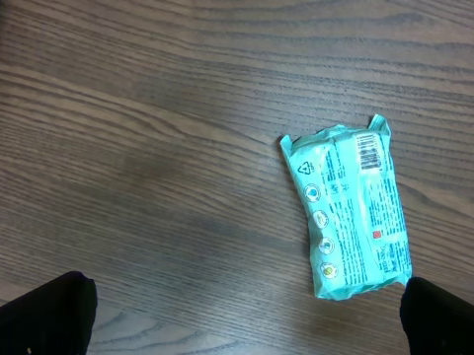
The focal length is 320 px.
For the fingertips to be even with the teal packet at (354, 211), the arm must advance 0.121 m.
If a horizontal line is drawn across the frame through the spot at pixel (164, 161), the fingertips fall below it.
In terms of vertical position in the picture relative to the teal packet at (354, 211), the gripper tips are further down.
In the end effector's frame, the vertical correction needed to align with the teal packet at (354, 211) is 0.048 m down.
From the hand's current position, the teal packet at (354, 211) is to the right.
